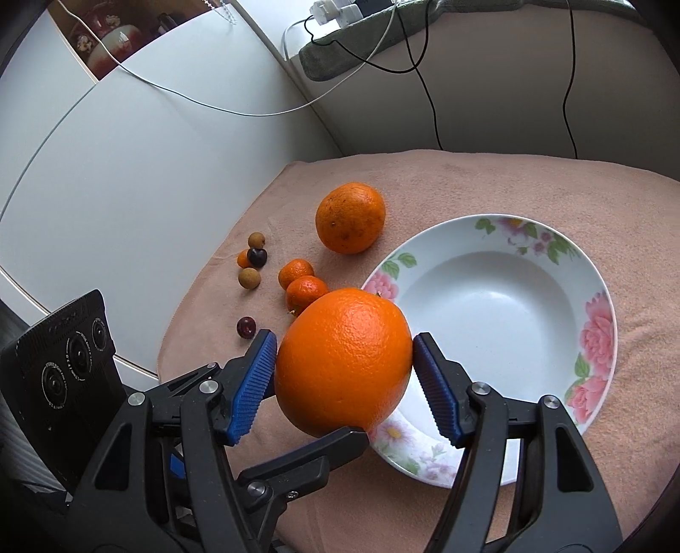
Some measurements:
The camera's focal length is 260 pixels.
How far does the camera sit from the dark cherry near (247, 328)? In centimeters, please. Its depth is about 26.0 cm.
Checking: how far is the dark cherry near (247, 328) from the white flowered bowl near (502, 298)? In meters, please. About 0.239 m apart.
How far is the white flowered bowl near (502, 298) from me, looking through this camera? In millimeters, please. 157 mm, roughly.
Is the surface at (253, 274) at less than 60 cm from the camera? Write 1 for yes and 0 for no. 1
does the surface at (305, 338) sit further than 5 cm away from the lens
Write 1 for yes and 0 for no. 1
